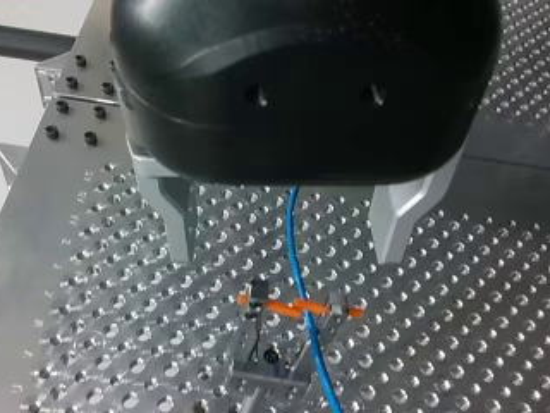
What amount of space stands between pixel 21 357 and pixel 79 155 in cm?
16.1

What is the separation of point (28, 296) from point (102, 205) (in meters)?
0.082

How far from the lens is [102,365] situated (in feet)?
0.984

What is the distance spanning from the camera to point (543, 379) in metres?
0.349

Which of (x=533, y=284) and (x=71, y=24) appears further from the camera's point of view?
(x=71, y=24)

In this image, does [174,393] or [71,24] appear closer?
[174,393]

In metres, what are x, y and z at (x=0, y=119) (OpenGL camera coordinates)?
(-0.237, 0.075, -0.444)

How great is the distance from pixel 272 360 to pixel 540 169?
0.380 meters

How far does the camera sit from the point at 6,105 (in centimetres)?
45.6

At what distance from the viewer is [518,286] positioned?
1.280ft

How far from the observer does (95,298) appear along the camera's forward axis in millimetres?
324

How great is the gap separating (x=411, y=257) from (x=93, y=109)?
27.5cm

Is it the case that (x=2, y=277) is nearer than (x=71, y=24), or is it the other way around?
(x=2, y=277)

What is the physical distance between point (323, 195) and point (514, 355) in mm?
172

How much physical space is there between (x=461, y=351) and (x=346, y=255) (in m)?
0.098

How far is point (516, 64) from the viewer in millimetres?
574

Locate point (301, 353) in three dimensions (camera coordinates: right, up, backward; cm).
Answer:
(0.9, -5.2, -18.5)

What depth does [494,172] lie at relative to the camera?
0.463m

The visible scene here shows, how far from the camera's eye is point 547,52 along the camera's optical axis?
1.964ft

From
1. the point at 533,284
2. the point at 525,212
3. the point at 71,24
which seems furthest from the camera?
the point at 71,24

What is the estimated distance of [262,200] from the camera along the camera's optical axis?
39.8 centimetres

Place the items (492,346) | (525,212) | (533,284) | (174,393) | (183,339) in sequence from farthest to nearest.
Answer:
1. (525,212)
2. (533,284)
3. (492,346)
4. (183,339)
5. (174,393)

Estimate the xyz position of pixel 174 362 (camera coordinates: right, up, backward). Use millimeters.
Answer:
(-60, -94, -309)
